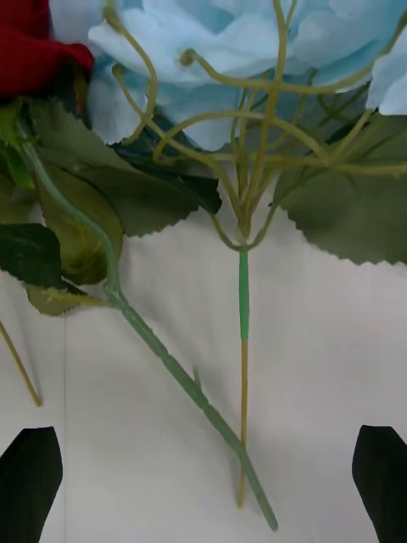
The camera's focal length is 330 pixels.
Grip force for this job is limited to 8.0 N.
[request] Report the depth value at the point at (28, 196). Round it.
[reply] 17 centimeters
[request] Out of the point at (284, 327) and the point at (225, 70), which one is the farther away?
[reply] the point at (284, 327)
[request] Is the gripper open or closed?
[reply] The gripper is open.
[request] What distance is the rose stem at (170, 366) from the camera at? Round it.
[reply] 19 centimeters
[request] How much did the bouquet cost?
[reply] can't tell from the photo
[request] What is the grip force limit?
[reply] 8.0 N
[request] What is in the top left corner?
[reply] a red flower
